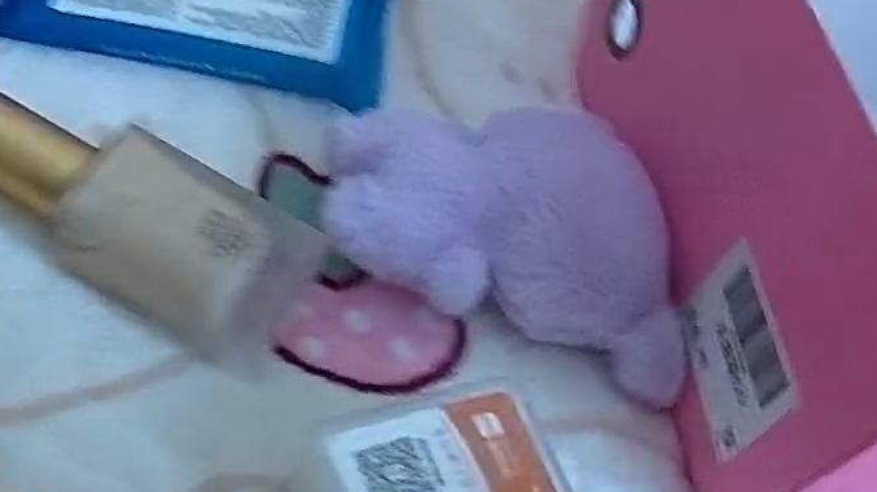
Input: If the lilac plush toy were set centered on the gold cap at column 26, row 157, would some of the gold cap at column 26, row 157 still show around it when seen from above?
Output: no
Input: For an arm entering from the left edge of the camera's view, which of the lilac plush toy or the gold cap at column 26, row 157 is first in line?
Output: the gold cap
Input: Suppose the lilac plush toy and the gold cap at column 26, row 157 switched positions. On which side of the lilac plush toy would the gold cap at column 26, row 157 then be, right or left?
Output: right
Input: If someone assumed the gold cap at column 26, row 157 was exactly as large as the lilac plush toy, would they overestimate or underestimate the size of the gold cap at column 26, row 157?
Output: overestimate
